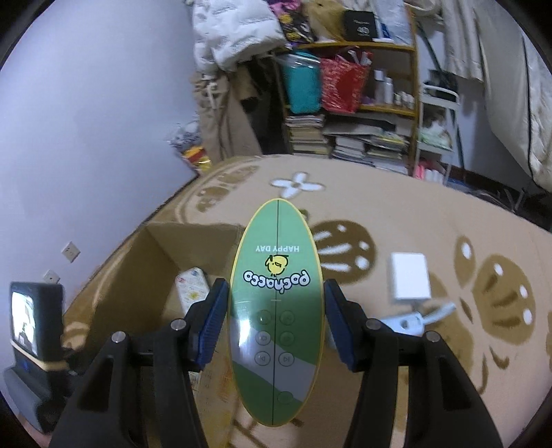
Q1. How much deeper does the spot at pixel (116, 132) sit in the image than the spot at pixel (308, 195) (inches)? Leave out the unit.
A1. 16.0

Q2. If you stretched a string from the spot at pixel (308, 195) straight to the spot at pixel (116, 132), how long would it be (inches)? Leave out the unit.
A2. 42.1

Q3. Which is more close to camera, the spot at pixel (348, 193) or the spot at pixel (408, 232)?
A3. spot at pixel (408, 232)

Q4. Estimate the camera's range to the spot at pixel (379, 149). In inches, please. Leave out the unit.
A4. 37.3

